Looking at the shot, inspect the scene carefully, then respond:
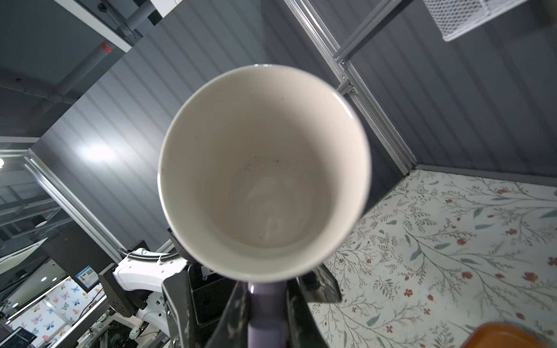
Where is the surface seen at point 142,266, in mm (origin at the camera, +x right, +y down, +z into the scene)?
(-247, 178, 381)

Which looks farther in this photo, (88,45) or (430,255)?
(88,45)

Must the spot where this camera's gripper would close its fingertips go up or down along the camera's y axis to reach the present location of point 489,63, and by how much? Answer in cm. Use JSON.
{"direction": "up", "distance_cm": 23.8}

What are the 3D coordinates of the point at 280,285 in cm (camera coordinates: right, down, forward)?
(0.5, 4.4, 7.9)

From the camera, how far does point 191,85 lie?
67.6 cm

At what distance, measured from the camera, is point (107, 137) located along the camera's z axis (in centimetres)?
67.7

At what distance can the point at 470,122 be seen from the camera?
1.538ft

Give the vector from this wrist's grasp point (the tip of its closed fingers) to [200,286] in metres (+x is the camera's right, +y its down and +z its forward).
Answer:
(-0.064, 0.056, 0.095)

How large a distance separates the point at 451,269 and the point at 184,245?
1.727 ft

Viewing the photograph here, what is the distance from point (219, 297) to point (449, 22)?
435 mm

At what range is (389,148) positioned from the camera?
750mm

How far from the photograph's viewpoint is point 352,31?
1.899ft

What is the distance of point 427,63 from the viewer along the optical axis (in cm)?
46.0

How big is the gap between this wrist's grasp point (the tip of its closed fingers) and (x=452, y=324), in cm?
42.8

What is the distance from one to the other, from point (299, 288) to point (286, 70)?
0.081 meters

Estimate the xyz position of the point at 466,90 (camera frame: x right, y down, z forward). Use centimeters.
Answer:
(43.6, -16.3, 42.8)

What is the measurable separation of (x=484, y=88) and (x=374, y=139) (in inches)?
14.03

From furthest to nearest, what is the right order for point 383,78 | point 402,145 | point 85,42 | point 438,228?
point 85,42 → point 402,145 → point 383,78 → point 438,228

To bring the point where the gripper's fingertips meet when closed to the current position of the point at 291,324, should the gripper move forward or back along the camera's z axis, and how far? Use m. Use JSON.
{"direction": "back", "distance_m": 0.034}

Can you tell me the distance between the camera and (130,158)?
2.263 ft

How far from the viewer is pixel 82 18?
1.455m

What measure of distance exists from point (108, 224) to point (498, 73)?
112.9 centimetres

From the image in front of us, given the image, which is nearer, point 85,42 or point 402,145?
point 402,145

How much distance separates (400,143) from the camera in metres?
0.723

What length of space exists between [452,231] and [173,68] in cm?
89.6

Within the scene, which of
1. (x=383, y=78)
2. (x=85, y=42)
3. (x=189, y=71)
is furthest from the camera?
(x=85, y=42)

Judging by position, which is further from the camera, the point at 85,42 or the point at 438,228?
the point at 85,42
